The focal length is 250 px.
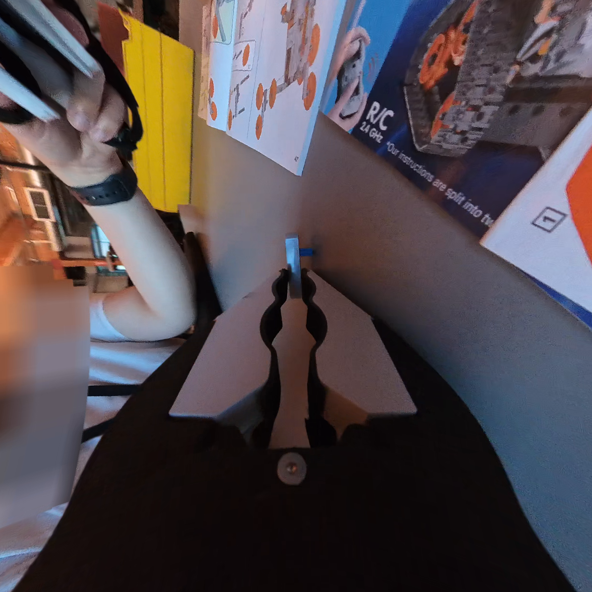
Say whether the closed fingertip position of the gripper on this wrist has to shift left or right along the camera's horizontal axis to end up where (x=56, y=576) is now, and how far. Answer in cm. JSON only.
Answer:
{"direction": "left", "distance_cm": 3.7}

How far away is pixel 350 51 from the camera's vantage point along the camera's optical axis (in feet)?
0.346

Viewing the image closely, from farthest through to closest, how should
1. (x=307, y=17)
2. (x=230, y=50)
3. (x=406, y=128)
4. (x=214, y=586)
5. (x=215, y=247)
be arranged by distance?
1. (x=215, y=247)
2. (x=230, y=50)
3. (x=307, y=17)
4. (x=406, y=128)
5. (x=214, y=586)

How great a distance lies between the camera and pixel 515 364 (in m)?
0.067

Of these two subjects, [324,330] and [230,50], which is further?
[230,50]

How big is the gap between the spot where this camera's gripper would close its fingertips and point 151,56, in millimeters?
497

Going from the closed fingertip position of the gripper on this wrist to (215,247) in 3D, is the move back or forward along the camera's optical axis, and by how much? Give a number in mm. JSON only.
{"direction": "forward", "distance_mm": 213}

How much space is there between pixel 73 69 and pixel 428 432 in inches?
11.32

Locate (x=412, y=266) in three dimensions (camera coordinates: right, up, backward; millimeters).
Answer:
(43, 11, -92)

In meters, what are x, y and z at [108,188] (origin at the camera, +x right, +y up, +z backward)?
(-0.197, 0.113, -0.261)

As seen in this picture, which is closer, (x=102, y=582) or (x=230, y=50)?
(x=102, y=582)

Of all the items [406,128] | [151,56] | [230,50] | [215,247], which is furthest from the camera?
[151,56]

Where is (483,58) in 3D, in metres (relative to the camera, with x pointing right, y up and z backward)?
(0.051, 0.064, -0.067)

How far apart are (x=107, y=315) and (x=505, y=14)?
50.0cm

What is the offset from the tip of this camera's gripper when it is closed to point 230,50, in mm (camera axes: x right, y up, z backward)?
(-63, 227, -90)

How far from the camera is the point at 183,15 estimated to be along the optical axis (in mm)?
495

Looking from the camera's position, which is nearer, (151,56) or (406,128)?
(406,128)

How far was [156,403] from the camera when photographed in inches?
2.63

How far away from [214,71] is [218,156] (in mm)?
84

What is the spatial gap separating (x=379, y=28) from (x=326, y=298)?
0.342 feet

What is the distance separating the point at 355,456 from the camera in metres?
0.052

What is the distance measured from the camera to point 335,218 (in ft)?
0.421

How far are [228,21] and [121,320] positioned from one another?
40.1 centimetres

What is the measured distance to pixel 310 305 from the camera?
10.7cm

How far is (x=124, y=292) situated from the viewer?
410 mm

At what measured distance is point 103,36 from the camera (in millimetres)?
1913

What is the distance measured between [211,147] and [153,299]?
0.779 ft
